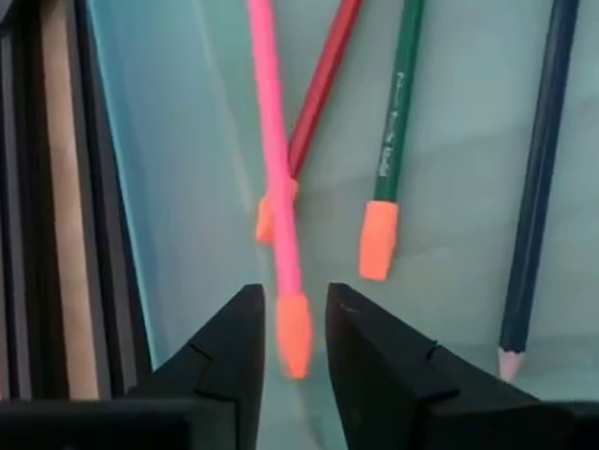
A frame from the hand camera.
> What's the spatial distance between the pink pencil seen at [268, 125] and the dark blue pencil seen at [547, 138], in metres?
roughly 0.089 m
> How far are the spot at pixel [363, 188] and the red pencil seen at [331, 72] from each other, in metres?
That's roughly 0.043 m.
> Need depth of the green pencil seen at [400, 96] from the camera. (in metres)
The green pencil seen at [400, 96] sits about 0.162 m away.
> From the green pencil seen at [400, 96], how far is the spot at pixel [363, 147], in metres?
Best guess: 0.020 m.
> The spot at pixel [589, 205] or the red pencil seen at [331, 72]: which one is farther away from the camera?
The red pencil seen at [331, 72] lies farther out.
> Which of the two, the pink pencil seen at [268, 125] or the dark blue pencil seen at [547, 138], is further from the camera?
The pink pencil is further.
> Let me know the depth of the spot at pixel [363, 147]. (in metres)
Roughly 0.167 m.
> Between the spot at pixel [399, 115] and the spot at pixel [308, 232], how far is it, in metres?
About 0.049 m, straight-line.
